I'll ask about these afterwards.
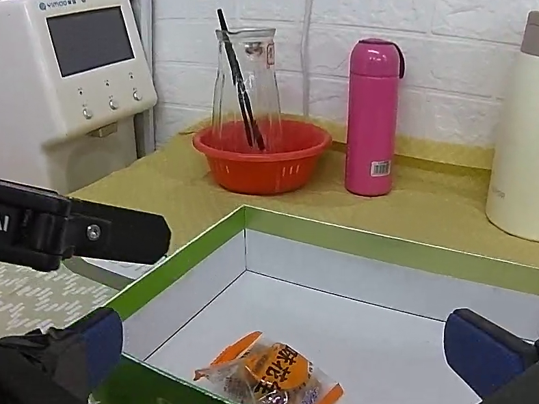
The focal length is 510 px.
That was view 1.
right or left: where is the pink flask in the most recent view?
right

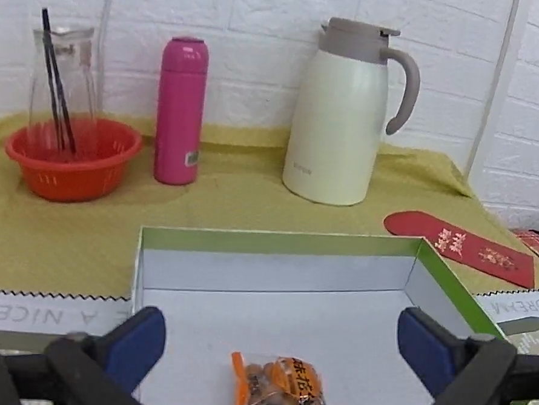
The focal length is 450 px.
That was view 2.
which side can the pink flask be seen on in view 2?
left

